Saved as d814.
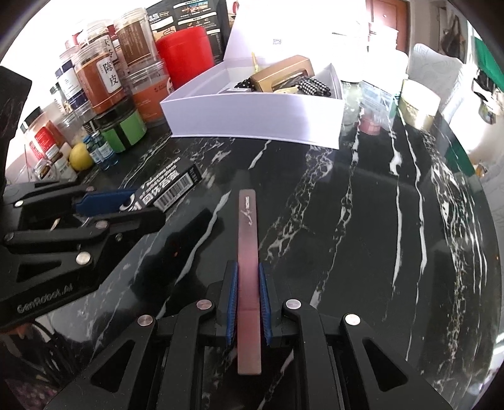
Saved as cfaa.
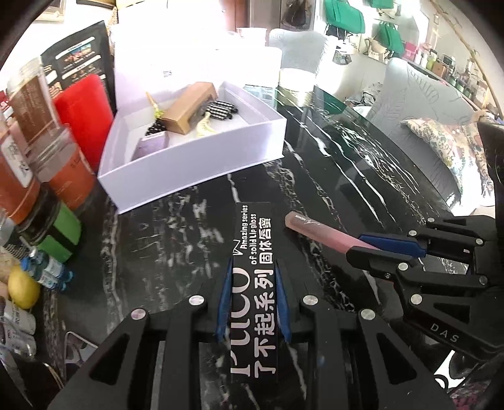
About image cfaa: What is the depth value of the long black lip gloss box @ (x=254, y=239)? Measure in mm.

roughly 120 mm

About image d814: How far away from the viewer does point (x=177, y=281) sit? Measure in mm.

roughly 132 mm

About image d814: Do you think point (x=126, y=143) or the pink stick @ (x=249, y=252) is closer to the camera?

the pink stick @ (x=249, y=252)

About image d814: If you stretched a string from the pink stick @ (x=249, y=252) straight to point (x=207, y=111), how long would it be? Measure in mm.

roughly 172 mm

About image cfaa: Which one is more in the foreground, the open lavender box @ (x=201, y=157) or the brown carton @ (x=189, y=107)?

the open lavender box

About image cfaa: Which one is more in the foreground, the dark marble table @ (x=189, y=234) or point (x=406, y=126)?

the dark marble table @ (x=189, y=234)

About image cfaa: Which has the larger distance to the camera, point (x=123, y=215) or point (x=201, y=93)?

point (x=201, y=93)

